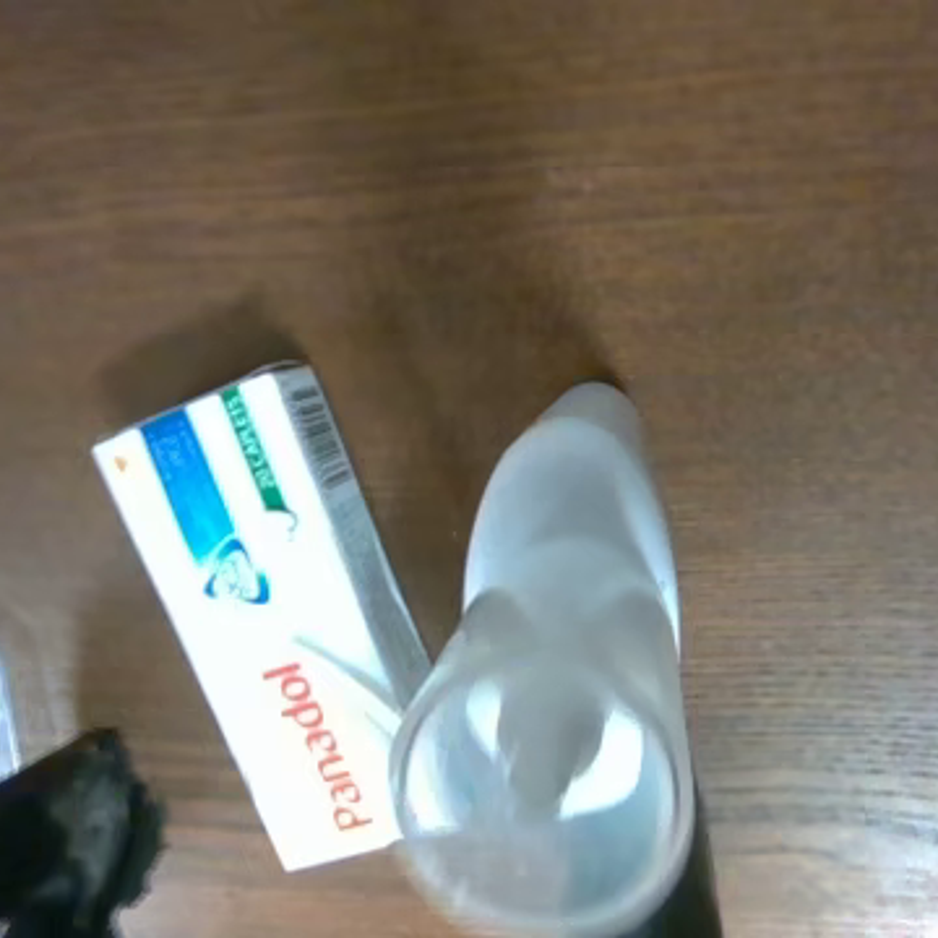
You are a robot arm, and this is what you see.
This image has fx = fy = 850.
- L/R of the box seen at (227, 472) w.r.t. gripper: Left
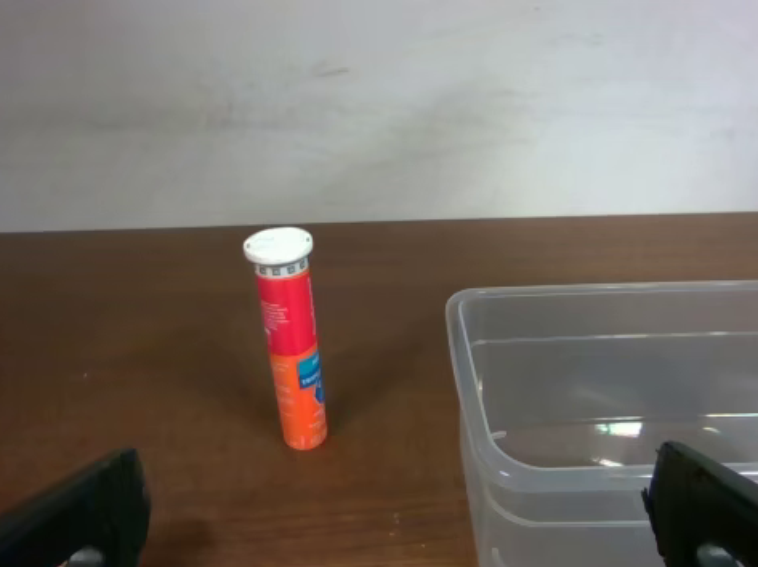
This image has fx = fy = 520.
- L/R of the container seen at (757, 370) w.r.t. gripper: Right
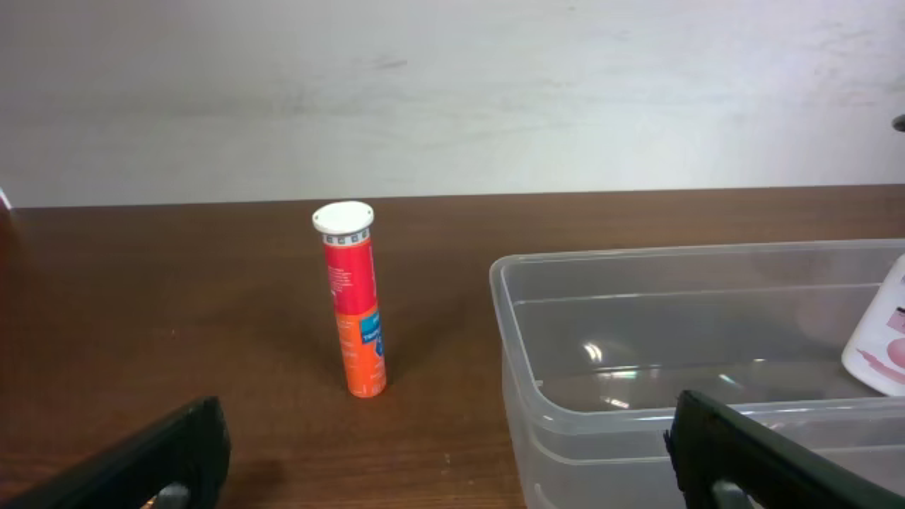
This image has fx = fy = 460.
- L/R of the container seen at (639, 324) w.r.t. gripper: Right
